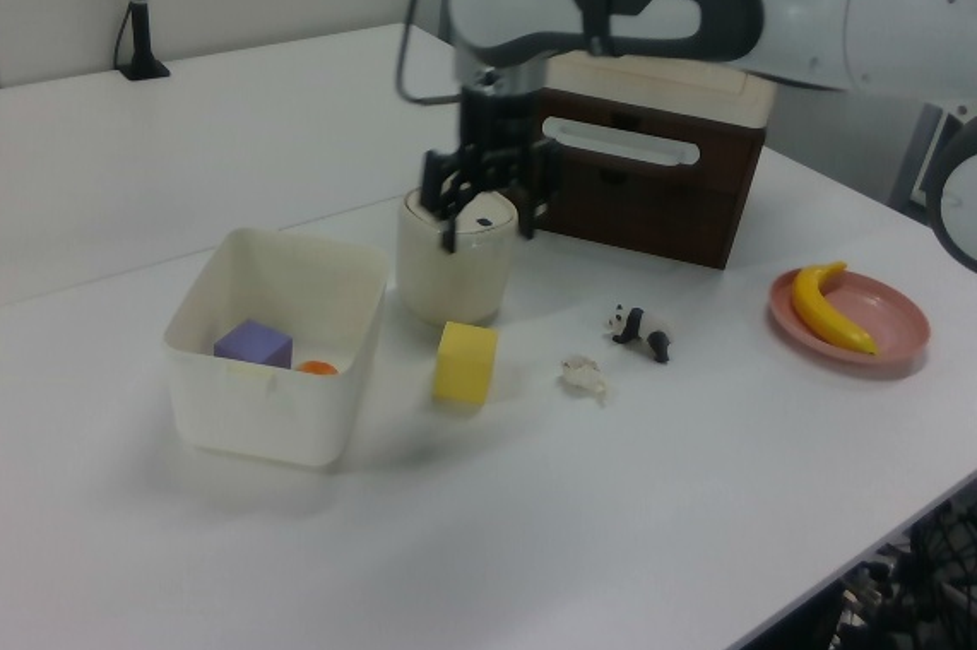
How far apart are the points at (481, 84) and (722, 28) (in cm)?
29.2
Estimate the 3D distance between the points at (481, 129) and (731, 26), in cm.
31.9
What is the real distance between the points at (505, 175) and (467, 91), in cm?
9.1
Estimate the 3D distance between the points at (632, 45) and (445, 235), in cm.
33.7
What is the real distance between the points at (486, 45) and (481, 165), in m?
0.206
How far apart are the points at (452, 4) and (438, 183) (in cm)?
21.1
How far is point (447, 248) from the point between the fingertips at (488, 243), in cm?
5.2
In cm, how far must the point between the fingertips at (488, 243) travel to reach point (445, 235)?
5.8
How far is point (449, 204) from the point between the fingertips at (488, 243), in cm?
6.4
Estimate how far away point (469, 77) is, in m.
0.936
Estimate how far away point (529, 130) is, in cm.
96.9
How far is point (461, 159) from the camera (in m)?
0.980
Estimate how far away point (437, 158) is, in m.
0.971
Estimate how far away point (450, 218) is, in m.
0.998
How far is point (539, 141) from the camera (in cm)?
102.6
